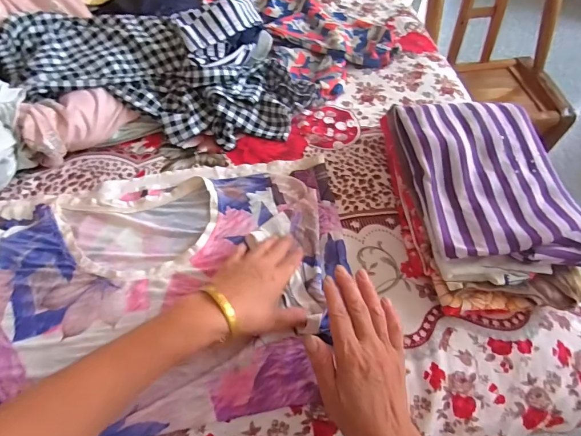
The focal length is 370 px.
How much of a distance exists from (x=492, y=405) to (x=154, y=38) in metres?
0.665

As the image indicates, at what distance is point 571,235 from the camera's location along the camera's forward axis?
0.393 meters

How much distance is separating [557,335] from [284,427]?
12.27 inches

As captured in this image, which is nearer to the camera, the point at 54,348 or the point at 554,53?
the point at 54,348

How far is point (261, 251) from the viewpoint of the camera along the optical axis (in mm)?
429

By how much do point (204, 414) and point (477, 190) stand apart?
384 mm

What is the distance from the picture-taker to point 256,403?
362 mm

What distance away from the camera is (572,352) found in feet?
1.343

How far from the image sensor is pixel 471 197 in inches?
17.14

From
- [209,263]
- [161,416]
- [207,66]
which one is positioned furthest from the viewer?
[207,66]

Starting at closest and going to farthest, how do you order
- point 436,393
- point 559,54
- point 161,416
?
point 161,416, point 436,393, point 559,54

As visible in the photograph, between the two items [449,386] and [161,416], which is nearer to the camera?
[161,416]

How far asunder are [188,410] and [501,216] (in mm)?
386

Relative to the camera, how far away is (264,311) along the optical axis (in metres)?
0.364

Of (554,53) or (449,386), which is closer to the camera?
(449,386)

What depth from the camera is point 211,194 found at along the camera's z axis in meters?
0.492

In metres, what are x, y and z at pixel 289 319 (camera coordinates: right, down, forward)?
(-0.001, 0.104, 0.384)

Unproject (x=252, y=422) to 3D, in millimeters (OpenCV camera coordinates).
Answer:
(-36, 196, 362)

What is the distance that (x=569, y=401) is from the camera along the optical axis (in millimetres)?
395

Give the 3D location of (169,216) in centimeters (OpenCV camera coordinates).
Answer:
(-15.9, -0.3, 48.4)

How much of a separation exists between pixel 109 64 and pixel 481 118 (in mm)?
534

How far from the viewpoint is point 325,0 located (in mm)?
812

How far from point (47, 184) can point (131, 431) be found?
355 mm
